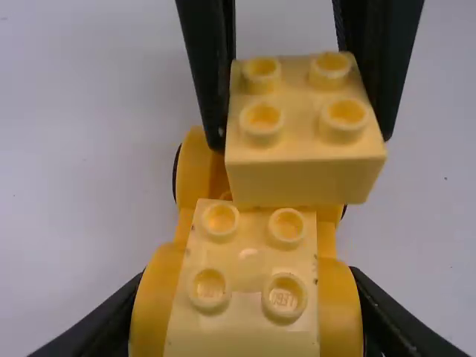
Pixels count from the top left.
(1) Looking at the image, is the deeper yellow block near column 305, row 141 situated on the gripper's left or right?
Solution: right
